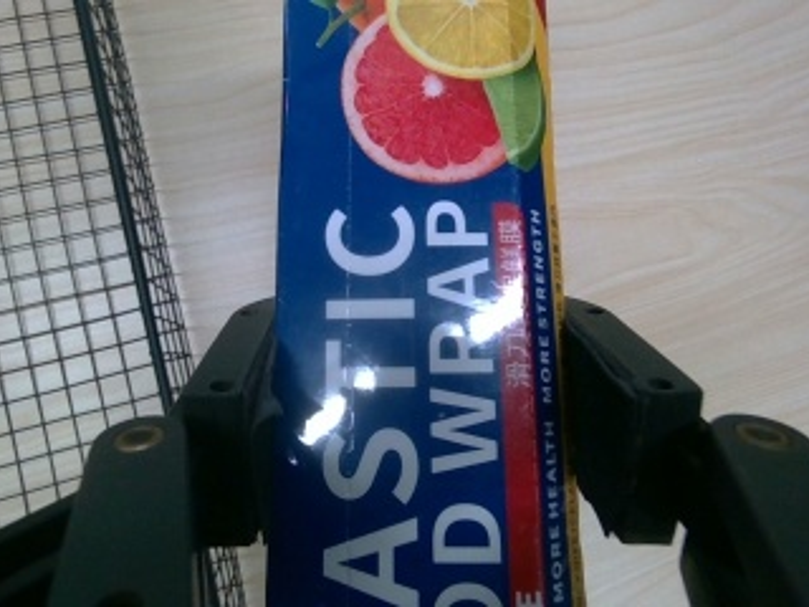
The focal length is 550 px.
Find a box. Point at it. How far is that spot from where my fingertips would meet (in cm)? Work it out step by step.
Where the fingertips would meet: pixel (411, 340), depth ≈ 11.4 cm
Box: pixel (425, 509), depth ≈ 7.0 cm
Ahead = object depth - fingertip depth = 7.0 - 11.4 = -4.4 cm
Right of the fingertips ≈ -0.2 cm
Down from the fingertips ≈ 1.9 cm
Straight-line distance = sqrt(ahead^2 + right^2 + down^2) = sqrt((-4.4)^2 + (-0.2)^2 + 1.9^2) = 4.8 cm
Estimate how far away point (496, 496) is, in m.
0.071
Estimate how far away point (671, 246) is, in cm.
28.7
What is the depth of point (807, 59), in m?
0.311
